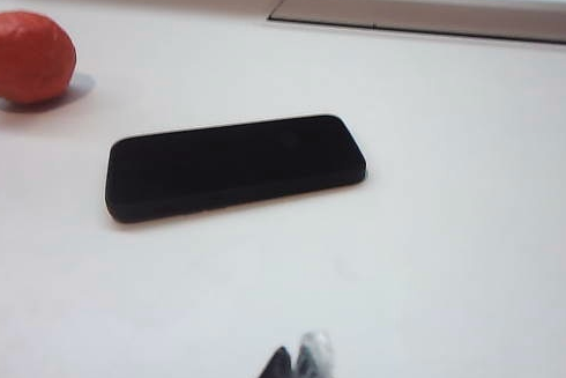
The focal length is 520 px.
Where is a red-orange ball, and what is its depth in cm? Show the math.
Pixel: (21, 52)
Opposite edges: (22, 12), (22, 103)
Apparent span = 103 - 12 = 91 px
Real span: about 6.9 cm
Depth = focal length * real span / apparent span = 520 * 6.9 / 91 = 39.4 cm
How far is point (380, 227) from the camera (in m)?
0.315
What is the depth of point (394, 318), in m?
0.261
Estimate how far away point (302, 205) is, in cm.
33.0
